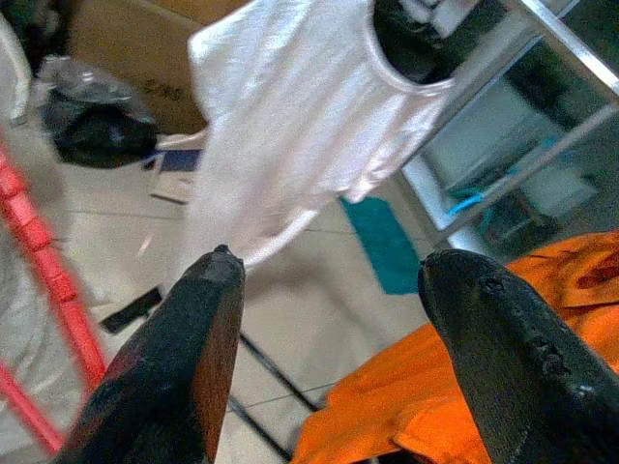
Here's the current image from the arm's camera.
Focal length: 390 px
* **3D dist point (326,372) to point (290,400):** 113mm
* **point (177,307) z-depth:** 70mm
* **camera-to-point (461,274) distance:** 85mm
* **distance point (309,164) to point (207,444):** 579mm
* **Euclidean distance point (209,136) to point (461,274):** 531mm
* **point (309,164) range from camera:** 630mm
